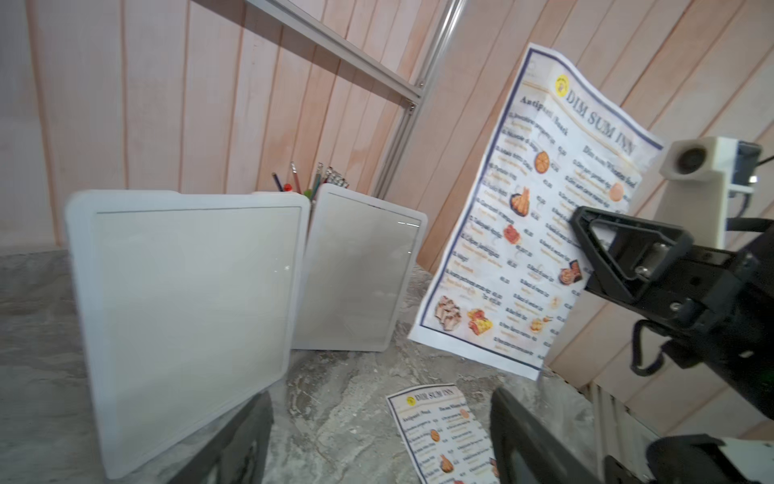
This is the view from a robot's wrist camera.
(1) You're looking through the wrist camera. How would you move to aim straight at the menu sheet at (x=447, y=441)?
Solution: right by 0.089 m, then down by 0.286 m
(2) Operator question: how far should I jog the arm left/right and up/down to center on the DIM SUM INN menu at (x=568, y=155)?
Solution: right by 0.138 m, then up by 0.055 m
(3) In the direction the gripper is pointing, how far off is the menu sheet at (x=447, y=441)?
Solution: 0.149 m
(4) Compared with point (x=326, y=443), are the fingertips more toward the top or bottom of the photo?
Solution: top
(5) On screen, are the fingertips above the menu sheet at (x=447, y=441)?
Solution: yes
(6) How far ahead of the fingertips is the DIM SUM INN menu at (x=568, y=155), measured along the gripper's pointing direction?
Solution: 0.143 m
